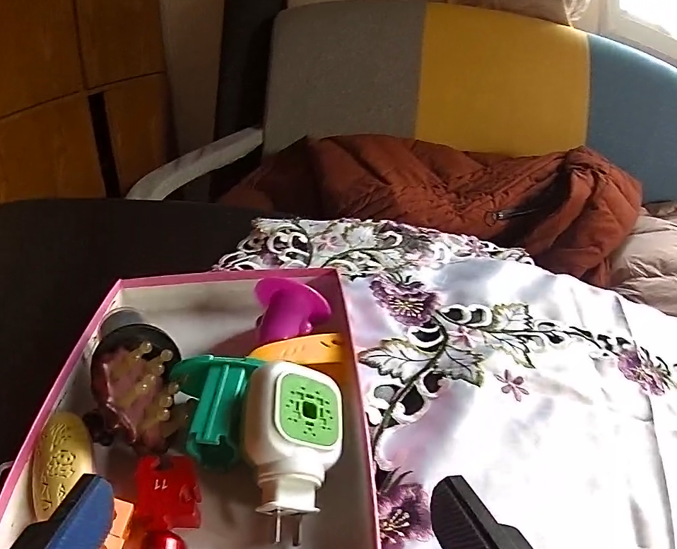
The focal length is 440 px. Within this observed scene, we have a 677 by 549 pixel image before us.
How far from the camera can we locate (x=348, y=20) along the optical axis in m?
0.922

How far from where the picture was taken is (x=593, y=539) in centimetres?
18.4

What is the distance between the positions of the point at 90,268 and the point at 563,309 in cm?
49.0

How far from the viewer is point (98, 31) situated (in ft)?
3.252

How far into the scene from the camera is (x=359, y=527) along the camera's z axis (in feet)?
0.609

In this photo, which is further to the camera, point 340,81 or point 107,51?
point 107,51

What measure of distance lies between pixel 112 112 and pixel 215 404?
121.0 cm

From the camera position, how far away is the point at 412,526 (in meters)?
0.191

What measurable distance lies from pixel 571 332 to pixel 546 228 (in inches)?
12.73

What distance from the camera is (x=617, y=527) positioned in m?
0.190

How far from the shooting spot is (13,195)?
846mm

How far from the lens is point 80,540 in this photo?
0.071 m

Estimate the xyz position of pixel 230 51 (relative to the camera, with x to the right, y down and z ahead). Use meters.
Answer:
(-0.269, -0.637, 1.079)

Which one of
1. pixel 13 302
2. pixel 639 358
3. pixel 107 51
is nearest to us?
pixel 639 358

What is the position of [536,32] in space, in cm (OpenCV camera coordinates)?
(45.5, -55.6, 79.2)

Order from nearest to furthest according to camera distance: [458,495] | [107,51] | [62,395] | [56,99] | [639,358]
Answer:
[458,495]
[62,395]
[639,358]
[56,99]
[107,51]

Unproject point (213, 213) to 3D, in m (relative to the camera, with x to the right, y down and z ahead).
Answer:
(-0.156, -0.081, 0.538)

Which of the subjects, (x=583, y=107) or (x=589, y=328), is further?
(x=583, y=107)

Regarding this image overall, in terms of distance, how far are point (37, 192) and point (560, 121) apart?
1250mm

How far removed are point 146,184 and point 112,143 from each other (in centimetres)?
55.4

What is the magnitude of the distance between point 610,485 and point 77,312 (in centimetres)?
45.3

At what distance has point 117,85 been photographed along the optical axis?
1.110 metres

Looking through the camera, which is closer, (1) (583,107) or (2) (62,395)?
(2) (62,395)
